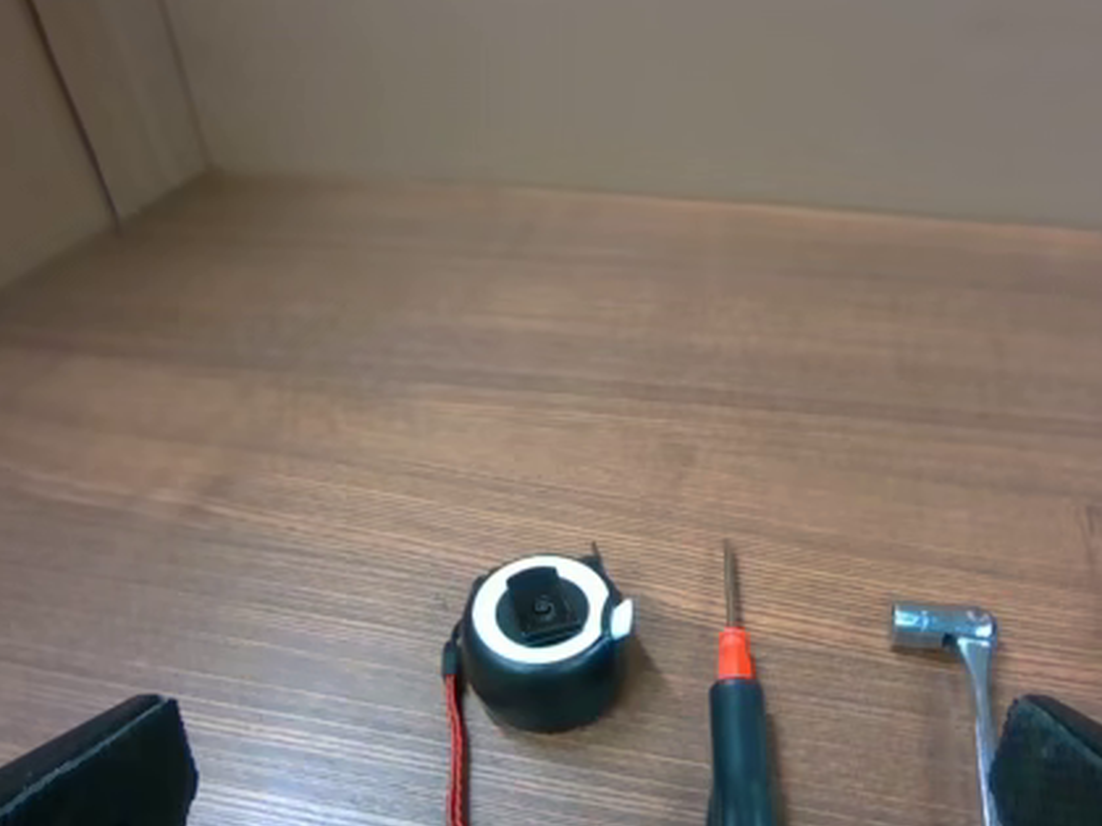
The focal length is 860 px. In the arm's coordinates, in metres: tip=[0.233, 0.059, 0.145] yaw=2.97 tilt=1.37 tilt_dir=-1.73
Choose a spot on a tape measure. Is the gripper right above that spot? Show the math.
Tape measure: at (544, 646)
Going straight down, the gripper lands: below the image
Gap right in the image ≈ -0.022 m
Gap up in the image ≈ 0.113 m
Image right, in the arm's axes = (cos(yaw), sin(yaw)) = (cos(2.97), sin(2.97)) = (-0.985, 0.171)
Image up, in the arm's axes = (-sin(yaw), cos(yaw)) = (-0.171, -0.985)
Move = gap right * image right + gap up * image up = -0.022 * (-0.985, 0.171) + 0.113 * (-0.171, -0.985) = (0.002, -0.115) m
Target = tip + move = (0.233, 0.059) + (0.002, -0.115) = (0.235, -0.056) m
Length of the move = sqrt(0.002^2 + (-0.115)^2) = 0.115 m
Lined up (within 0.02 m)? 0.115 >= 0.02, so no
